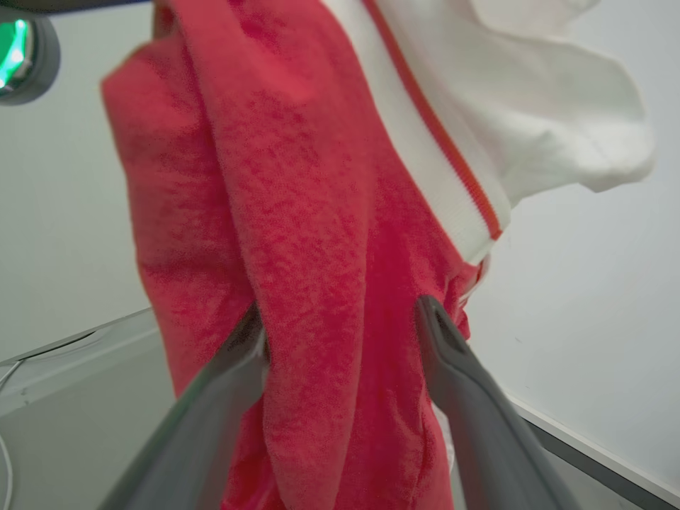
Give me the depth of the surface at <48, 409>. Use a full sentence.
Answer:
From the lens, the surface at <48, 409> is about 57.2 centimeters away.
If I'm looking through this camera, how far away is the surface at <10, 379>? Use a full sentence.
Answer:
The distance between the lens and the surface at <10, 379> is 58.0 centimeters.
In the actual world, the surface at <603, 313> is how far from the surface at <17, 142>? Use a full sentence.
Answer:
The segment joining the surface at <603, 313> and the surface at <17, 142> has a length of 86.2 centimeters.
